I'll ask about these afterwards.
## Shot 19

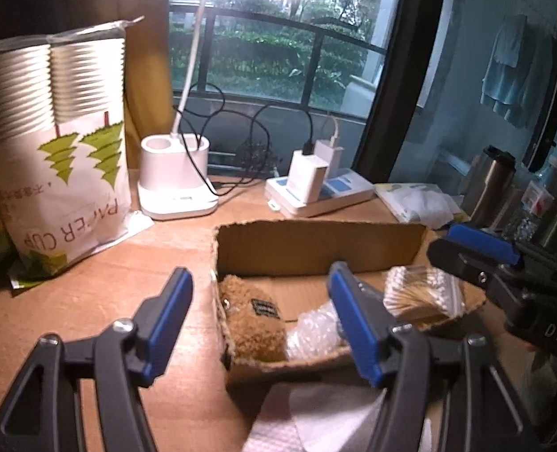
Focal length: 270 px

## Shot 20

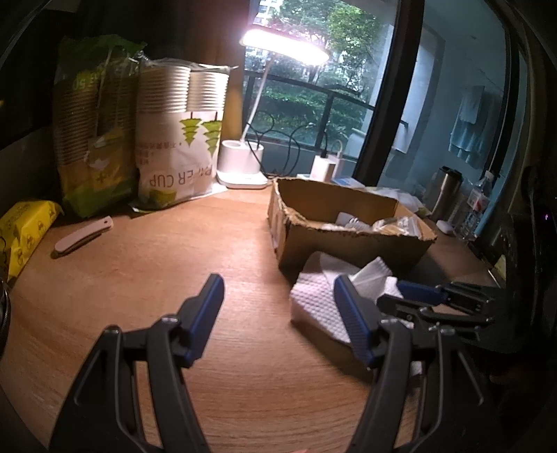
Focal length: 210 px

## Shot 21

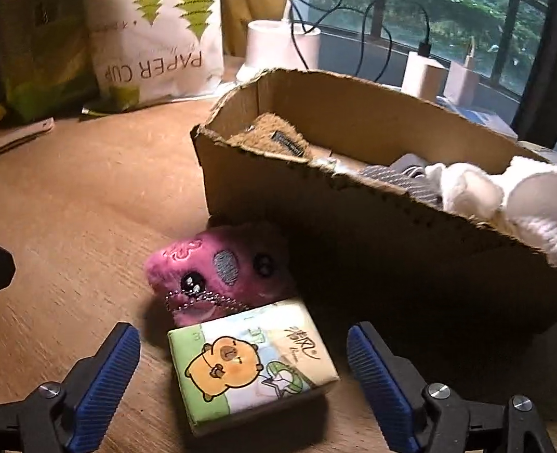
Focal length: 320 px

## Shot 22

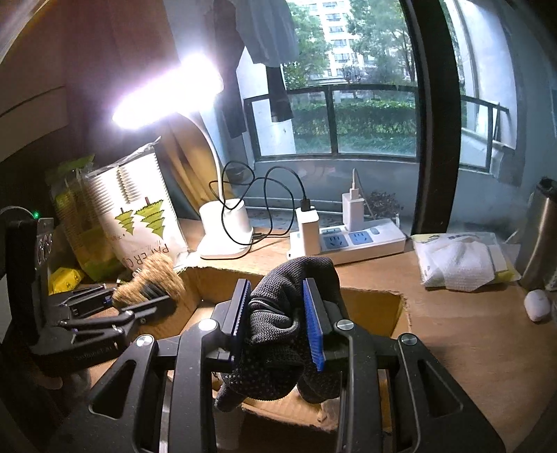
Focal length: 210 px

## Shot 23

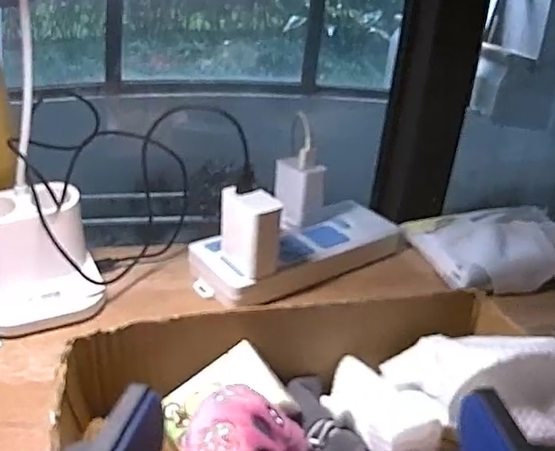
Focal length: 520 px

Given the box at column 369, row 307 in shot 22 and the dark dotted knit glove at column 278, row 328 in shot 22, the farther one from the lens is the box.
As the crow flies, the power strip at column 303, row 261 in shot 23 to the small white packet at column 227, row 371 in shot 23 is 6.7 inches.
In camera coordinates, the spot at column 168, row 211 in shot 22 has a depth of 13.1 inches.
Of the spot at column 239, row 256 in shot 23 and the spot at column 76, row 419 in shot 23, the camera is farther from the spot at column 239, row 256 in shot 23.
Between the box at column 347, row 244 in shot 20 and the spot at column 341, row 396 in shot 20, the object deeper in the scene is the box at column 347, row 244 in shot 20.
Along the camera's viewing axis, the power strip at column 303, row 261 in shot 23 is 16.4 inches out.
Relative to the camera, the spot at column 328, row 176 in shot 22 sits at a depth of 18.2 inches.
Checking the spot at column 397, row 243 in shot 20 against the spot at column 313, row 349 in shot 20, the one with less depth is the spot at column 313, row 349 in shot 20.
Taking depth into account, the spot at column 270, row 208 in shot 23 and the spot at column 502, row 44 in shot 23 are 88.5 inches apart.
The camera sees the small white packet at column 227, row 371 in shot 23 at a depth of 10.3 inches.
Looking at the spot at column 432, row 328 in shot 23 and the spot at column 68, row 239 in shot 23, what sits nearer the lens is the spot at column 432, row 328 in shot 23.
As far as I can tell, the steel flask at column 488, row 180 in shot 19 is 16.4 inches from the camera.
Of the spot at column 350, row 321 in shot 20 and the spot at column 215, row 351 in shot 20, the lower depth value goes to the spot at column 350, row 321 in shot 20.
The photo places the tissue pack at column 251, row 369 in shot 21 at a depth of 4.7 inches.
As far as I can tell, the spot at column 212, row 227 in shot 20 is 11.3 inches from the camera.
